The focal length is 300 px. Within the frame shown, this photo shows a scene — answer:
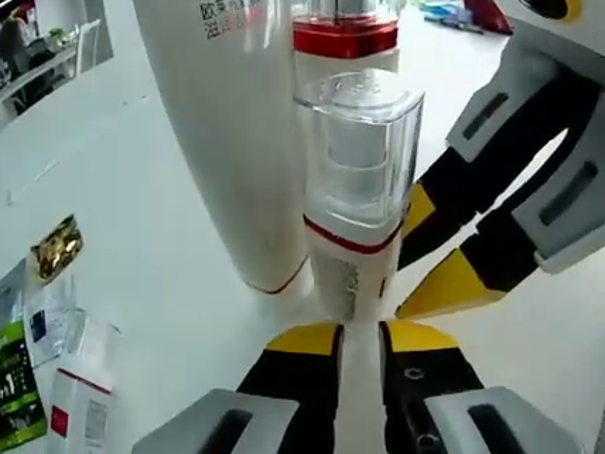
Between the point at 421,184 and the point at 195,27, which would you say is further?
the point at 421,184

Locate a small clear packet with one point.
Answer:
(82, 412)

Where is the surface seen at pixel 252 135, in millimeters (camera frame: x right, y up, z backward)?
(-14, 24, -76)

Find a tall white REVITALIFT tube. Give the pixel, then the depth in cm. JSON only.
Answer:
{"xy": [212, 60], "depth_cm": 5.7}

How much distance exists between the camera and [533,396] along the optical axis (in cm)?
10.1

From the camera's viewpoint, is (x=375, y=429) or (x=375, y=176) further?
(x=375, y=429)

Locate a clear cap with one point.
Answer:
[352, 185]

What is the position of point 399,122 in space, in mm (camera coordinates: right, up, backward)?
(20, 22, -59)

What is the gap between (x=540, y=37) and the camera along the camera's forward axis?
64mm

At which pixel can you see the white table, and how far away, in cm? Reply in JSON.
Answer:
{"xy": [133, 200], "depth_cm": 23.2}

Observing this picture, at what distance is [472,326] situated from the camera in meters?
0.137

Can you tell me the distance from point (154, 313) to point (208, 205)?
0.354 ft

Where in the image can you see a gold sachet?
[57,248]

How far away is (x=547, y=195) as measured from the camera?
0.073 meters

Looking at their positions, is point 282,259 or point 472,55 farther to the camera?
point 472,55

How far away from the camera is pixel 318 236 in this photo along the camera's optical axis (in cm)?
8.6

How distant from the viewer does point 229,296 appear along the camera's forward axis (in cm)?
16.8

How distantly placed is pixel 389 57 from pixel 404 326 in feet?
0.323

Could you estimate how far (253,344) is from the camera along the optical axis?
0.148m

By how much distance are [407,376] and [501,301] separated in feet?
0.368

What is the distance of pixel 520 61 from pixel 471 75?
1.223 ft

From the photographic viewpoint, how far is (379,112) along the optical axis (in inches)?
2.31
